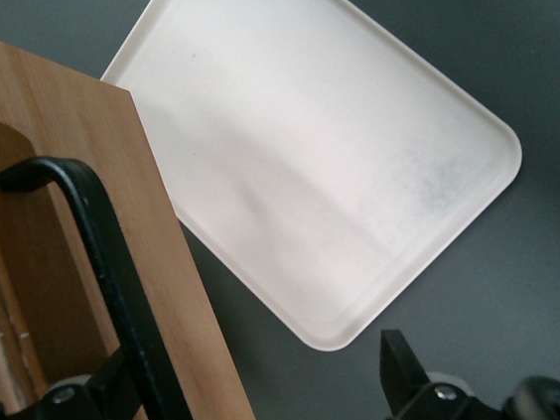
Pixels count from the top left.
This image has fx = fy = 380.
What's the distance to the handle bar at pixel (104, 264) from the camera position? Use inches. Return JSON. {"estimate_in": 4.5}
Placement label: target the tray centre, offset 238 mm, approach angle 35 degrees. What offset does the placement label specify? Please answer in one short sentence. The specified offset is 238 mm.
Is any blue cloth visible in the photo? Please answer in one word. No
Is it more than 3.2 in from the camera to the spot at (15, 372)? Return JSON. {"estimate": true}
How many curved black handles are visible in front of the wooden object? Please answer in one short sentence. There is one curved black handle visible.
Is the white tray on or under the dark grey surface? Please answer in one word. On
